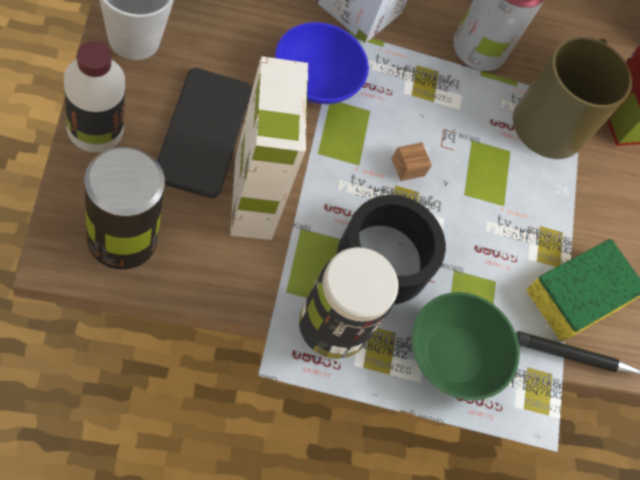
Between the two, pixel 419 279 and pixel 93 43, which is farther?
pixel 419 279

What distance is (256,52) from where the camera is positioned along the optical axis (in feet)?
3.29

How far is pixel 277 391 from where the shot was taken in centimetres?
168.2

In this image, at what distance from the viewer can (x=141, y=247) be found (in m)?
0.83

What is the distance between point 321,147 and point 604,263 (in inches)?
12.40

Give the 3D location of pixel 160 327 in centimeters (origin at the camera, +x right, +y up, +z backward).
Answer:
(-29.4, -16.1, -168.7)

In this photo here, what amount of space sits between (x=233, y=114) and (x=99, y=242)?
0.22 meters

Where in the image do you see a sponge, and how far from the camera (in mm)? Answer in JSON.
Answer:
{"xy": [585, 289], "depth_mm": 917}

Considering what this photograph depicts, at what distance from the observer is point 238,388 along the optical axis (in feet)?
5.47

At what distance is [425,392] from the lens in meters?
0.87

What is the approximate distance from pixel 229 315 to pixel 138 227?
0.14 meters

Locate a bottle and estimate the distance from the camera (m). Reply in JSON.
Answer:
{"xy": [94, 98], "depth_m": 0.831}

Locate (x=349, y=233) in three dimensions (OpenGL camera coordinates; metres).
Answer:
(0.028, 0.006, -0.875)

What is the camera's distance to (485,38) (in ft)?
3.30

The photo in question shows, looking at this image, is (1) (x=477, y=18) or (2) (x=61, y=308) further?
(2) (x=61, y=308)

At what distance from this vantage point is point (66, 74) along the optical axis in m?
0.84

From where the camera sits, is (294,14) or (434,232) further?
(294,14)

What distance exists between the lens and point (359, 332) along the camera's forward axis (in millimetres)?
799

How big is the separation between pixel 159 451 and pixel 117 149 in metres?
0.93
